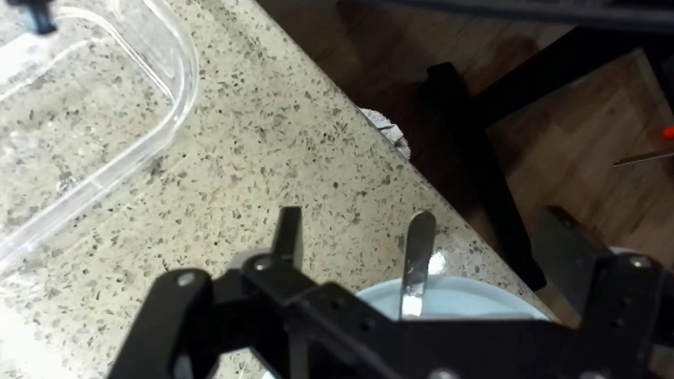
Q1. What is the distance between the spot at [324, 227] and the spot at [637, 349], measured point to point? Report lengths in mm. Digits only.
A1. 204

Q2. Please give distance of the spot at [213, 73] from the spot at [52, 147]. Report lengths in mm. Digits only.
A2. 99

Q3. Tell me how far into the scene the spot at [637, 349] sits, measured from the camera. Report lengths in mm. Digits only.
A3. 76

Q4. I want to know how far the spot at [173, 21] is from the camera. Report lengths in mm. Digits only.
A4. 267

